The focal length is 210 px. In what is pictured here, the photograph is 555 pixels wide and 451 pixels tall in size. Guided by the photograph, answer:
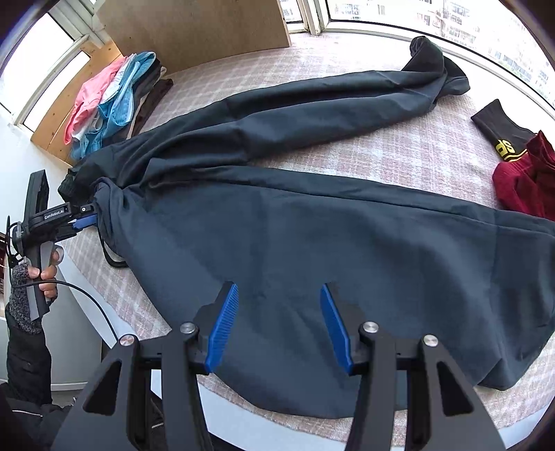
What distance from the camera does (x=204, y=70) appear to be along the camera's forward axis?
398mm

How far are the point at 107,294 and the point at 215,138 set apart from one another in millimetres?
296

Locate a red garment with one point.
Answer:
[524,179]

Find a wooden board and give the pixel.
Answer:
[195,32]

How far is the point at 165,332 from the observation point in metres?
0.206

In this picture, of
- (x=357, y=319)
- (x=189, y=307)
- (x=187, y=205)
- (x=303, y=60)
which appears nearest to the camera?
(x=357, y=319)

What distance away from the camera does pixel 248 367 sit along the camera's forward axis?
15.2cm

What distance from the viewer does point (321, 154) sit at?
236 millimetres

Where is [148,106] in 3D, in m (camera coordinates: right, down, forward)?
(-0.305, -0.291, 0.372)

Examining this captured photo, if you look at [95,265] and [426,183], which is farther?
[95,265]

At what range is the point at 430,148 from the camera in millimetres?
203

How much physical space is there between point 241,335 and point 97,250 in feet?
1.100

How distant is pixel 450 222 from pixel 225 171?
0.809 feet

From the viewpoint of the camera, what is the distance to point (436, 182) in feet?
0.624

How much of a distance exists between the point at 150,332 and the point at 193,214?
161 mm

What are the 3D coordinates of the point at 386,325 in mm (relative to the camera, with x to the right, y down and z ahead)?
(88, 77, 145)

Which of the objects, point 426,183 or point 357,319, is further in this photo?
point 426,183

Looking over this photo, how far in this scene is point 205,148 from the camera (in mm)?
233

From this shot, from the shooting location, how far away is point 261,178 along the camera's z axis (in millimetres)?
225
